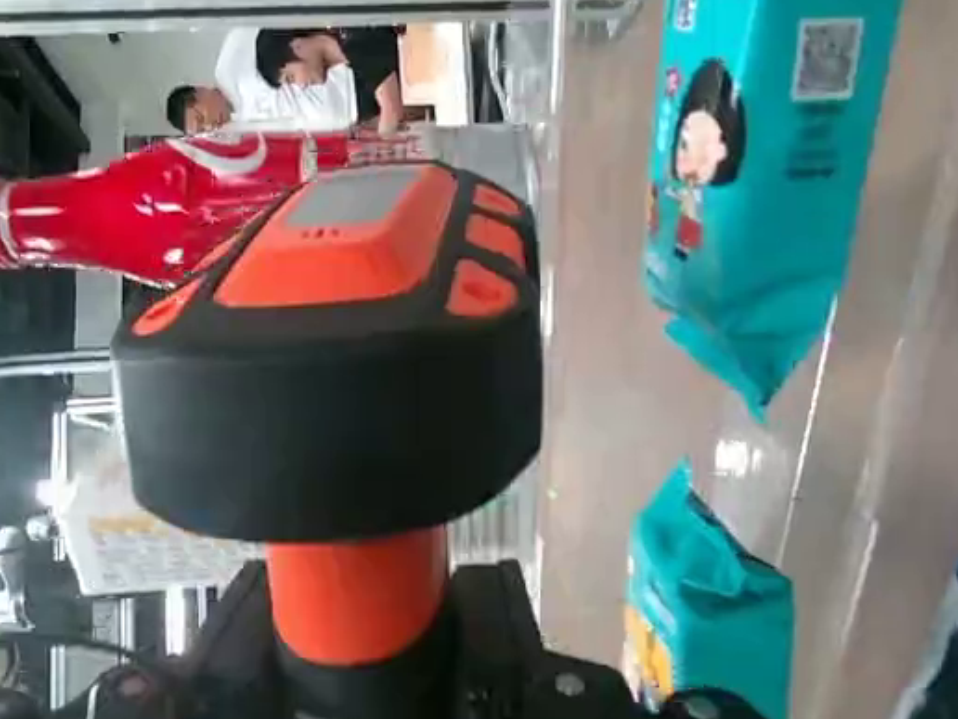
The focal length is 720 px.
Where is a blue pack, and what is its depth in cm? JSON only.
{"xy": [782, 6], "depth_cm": 13.9}
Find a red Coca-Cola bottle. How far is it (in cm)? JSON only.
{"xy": [143, 216], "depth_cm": 22.3}
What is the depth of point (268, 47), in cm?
269.2
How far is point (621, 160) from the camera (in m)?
0.56
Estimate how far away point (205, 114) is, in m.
2.71
